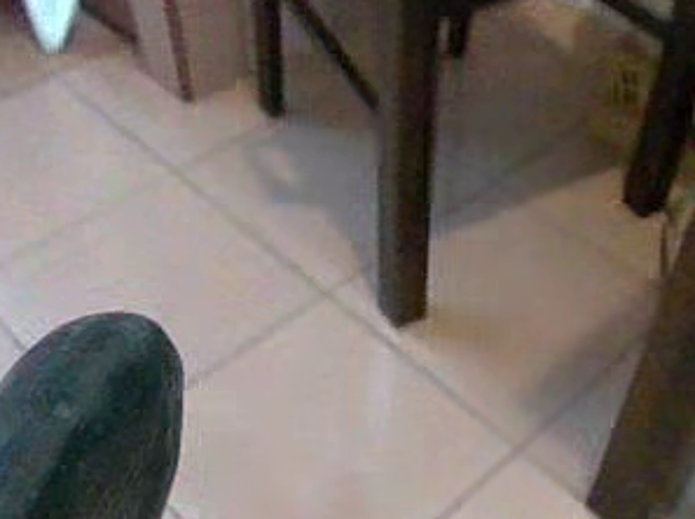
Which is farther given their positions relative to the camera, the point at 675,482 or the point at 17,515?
the point at 675,482

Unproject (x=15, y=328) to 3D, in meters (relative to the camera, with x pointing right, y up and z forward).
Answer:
(-0.327, -0.070, 0.975)

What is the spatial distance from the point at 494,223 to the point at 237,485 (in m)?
0.421

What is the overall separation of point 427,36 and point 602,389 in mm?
398

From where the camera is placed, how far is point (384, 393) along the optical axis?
0.920m

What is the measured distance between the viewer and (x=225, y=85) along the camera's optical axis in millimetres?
1239

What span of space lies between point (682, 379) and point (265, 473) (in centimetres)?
38.8

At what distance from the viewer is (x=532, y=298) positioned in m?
1.000

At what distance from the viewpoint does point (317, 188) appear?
1111 mm

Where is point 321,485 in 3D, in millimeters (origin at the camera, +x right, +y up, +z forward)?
(-22, -204, 858)

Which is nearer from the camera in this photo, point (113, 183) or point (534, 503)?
point (534, 503)

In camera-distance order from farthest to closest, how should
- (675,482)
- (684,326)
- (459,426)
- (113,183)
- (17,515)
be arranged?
1. (113,183)
2. (459,426)
3. (675,482)
4. (684,326)
5. (17,515)

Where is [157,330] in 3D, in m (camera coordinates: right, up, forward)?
(-0.019, -0.007, 0.100)

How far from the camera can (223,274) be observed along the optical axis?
1.022 meters

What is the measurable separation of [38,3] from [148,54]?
15.1 centimetres

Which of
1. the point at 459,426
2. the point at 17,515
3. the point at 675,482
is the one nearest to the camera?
the point at 17,515

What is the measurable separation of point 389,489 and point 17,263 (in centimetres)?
46.8

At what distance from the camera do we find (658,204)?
1080 mm

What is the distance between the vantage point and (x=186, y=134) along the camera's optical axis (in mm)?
1176

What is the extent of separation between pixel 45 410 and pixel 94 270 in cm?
97.9

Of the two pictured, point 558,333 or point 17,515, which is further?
point 558,333

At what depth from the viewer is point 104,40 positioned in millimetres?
1307

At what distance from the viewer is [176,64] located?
118.8 centimetres
